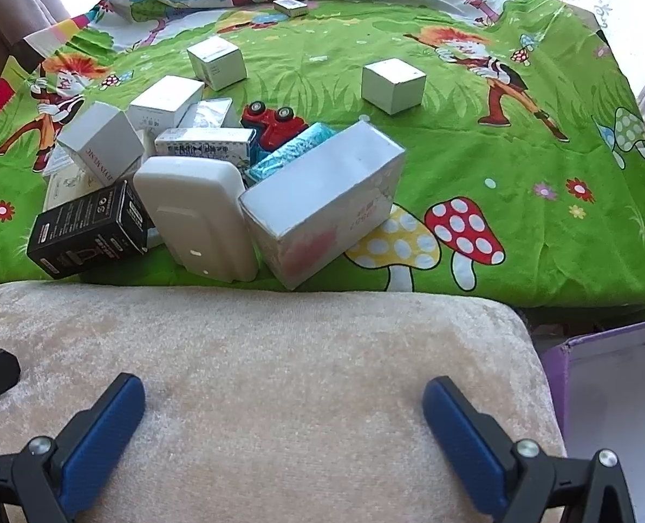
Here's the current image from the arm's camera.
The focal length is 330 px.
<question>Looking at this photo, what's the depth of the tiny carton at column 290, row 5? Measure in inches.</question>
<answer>About 16.2 in.</answer>
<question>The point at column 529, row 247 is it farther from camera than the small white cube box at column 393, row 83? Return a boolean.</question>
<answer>False</answer>
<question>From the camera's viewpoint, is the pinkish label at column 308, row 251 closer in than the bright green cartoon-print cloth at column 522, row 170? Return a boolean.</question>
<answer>True</answer>
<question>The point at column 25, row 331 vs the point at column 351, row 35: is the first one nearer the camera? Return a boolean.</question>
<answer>True</answer>
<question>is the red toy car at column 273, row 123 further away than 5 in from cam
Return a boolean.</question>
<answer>True</answer>
